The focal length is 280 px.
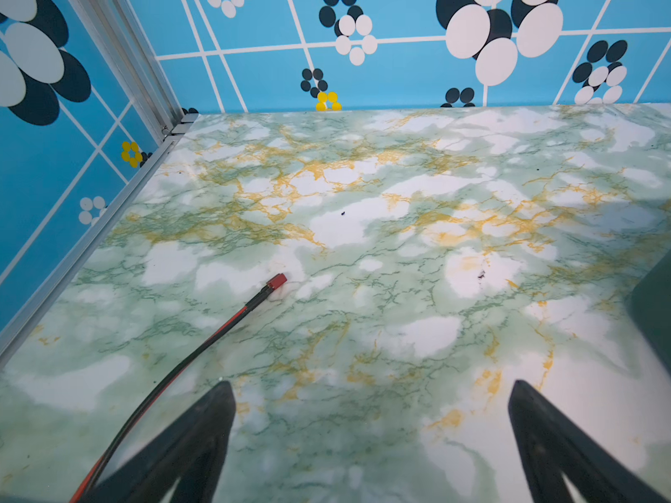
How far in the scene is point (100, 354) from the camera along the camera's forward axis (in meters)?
0.210

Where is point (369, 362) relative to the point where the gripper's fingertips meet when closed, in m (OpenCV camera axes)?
(0.012, 0.020, 0.084)

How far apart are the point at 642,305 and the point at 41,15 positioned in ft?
1.861

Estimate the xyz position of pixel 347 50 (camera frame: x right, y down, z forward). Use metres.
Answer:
(0.018, -0.252, 0.363)

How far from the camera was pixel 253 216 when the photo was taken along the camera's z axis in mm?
271

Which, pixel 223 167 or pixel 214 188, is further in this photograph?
pixel 223 167

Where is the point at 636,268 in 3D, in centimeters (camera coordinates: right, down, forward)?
(22.9, 1.3, 18.9)

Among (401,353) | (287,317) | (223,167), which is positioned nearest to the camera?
(401,353)

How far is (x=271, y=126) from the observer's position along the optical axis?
1.203 ft

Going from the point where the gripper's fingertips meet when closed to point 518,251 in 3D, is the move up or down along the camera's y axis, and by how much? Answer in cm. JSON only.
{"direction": "up", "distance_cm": 4.5}

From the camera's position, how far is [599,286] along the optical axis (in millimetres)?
185

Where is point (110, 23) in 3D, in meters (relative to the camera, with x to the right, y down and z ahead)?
(-0.267, -0.256, 0.357)

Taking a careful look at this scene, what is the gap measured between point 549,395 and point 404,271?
0.368 ft

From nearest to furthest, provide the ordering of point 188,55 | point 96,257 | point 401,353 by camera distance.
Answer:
point 401,353, point 96,257, point 188,55

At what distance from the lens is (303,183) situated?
0.959ft

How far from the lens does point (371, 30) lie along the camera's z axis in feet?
1.128

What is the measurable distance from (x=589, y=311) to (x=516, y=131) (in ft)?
0.727

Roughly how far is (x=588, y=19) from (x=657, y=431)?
42.6 centimetres

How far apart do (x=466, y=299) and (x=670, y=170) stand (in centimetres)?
27.1

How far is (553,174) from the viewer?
25.7 cm

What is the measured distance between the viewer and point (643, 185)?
0.767ft

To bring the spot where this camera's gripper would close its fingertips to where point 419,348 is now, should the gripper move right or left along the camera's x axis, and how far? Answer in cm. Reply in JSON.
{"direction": "right", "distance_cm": 4.4}

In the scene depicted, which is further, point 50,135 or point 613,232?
point 50,135

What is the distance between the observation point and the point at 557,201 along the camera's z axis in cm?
23.6

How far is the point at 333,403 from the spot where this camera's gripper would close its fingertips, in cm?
8.3

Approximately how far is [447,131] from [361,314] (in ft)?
0.804

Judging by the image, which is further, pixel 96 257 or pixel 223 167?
pixel 223 167
